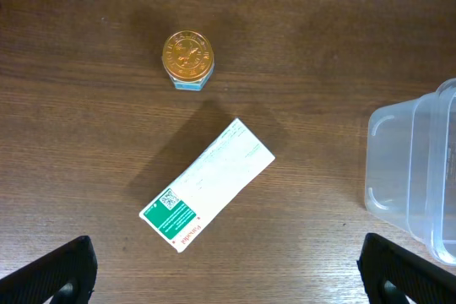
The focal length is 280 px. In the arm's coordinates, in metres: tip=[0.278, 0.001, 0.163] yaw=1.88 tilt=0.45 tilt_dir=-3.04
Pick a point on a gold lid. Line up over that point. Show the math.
Gold lid: at (187, 53)
Spot straight below the gripper: (213, 188)
Gap right in the image ≈ -0.021 m
Gap up in the image ≈ 0.109 m
Image right, in the arm's axes = (cos(yaw), sin(yaw)) = (cos(1.88), sin(1.88)) = (-0.304, 0.953)
Image up, in the arm's axes = (-sin(yaw), cos(yaw)) = (-0.953, -0.304)
Move = gap right × image right + gap up × image up = -0.021 × (-0.304, 0.953) + 0.109 × (-0.953, -0.304) = (-0.097, -0.053) m
Target = tip + move = (0.278, 0.001) + (-0.097, -0.053) = (0.181, -0.052) m
Length of the move = √((-0.097)² + (-0.053)²) = 0.111 m
Lined up before the move (within 0.02 m)? 0.111 ≥ 0.02, so no
